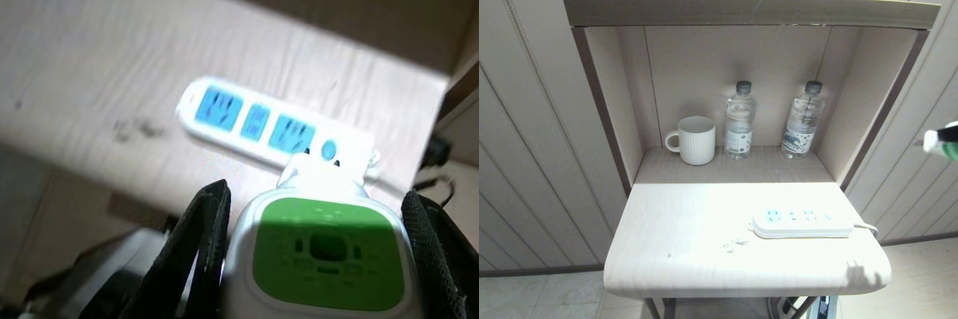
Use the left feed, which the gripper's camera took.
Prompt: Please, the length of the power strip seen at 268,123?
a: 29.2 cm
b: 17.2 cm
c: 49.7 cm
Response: b

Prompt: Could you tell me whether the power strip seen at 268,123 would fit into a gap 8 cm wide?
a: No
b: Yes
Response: b

